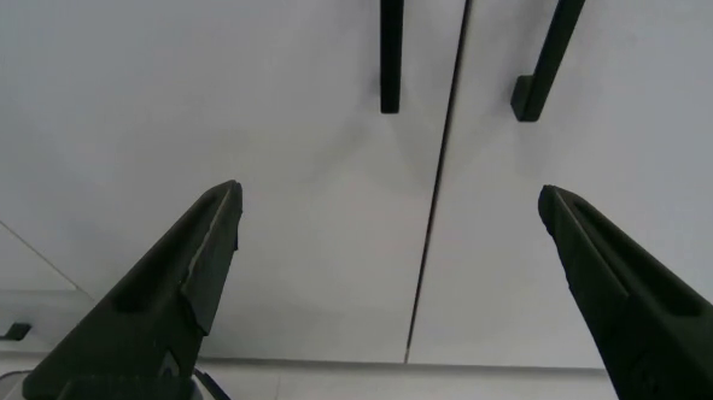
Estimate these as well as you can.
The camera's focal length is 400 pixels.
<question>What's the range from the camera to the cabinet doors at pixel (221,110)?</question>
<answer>25.5 cm</answer>
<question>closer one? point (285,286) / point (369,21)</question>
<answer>point (369,21)</answer>
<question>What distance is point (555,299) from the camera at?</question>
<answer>41.9 cm</answer>
